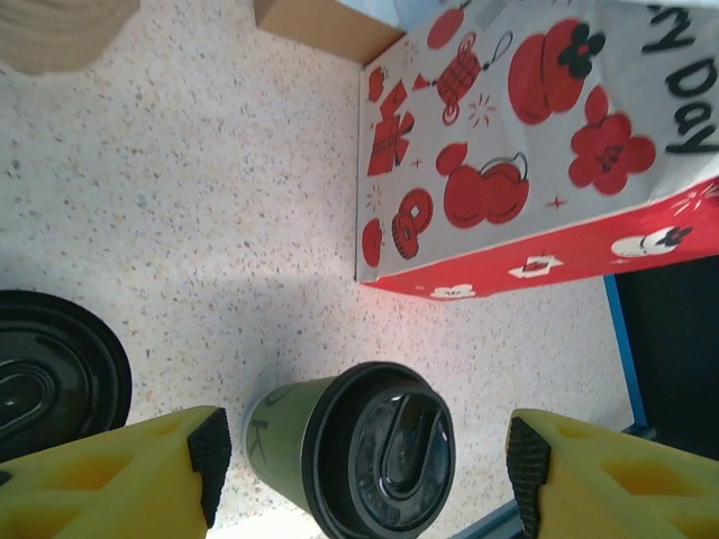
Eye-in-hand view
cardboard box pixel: (327, 23)
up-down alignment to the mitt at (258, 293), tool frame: can't see any mitt
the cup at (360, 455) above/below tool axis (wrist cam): down: 9 cm
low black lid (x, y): (51, 372)
